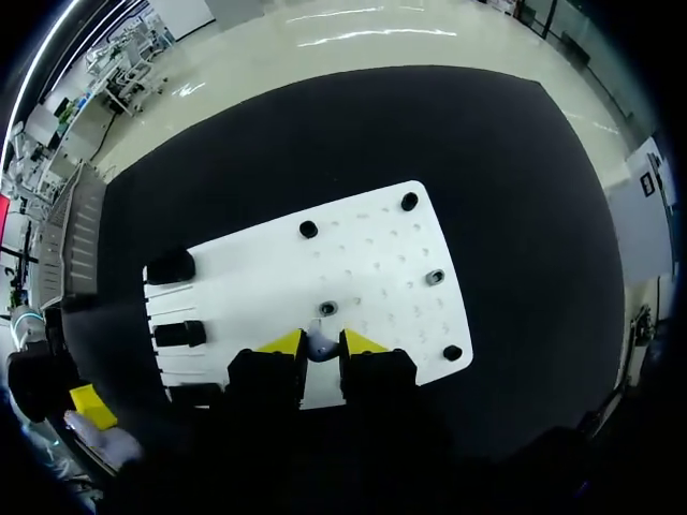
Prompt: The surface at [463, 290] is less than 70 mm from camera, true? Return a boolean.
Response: False

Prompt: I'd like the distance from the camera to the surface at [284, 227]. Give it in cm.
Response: 18.0 cm

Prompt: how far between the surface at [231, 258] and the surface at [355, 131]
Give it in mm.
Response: 163 mm

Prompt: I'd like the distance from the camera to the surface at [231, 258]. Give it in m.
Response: 0.181 m

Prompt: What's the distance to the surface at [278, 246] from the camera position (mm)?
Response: 177 mm

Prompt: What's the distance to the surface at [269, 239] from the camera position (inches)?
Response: 7.1 in

